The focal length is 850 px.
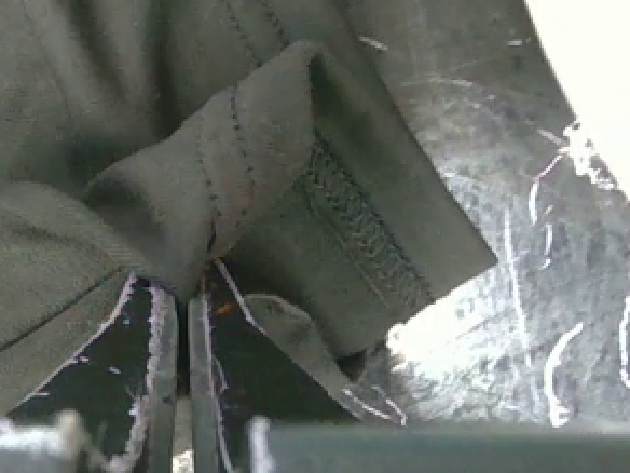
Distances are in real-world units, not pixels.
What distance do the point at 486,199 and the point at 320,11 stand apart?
0.050 metres

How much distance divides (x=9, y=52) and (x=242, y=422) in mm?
123

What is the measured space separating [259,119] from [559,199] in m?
0.061

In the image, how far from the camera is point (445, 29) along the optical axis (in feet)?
0.554

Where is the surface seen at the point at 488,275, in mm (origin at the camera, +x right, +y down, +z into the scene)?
(34, 7, 177)

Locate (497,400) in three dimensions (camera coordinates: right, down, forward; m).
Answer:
(0.036, 0.033, 0.181)

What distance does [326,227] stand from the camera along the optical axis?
7.04 inches

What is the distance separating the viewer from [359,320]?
0.181m

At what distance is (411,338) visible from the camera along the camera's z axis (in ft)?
0.588

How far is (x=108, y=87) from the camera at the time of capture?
6.76 inches

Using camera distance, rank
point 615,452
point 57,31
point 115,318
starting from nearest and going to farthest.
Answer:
point 615,452 < point 115,318 < point 57,31

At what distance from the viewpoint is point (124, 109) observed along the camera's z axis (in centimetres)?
17.3

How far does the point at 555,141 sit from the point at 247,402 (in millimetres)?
108

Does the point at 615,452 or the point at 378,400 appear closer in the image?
the point at 615,452

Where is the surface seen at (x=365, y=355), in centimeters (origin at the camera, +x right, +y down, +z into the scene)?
(1.0, 2.4, 18.0)

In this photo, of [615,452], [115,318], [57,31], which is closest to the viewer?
[615,452]

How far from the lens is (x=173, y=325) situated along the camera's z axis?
0.117m

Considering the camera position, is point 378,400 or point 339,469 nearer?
point 339,469

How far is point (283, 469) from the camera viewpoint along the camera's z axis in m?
0.042

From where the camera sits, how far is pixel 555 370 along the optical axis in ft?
0.592

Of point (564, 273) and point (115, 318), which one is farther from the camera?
point (564, 273)
